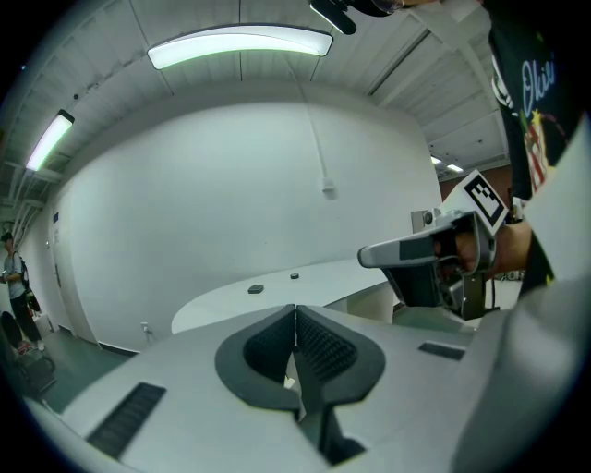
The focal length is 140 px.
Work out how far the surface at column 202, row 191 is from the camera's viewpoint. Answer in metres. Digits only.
0.881

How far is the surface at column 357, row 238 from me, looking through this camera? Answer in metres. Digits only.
1.121

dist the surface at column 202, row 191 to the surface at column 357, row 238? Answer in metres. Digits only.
1.274

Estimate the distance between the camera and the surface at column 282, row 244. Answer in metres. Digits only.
0.995

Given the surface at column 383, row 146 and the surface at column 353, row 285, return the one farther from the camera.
surface at column 383, row 146

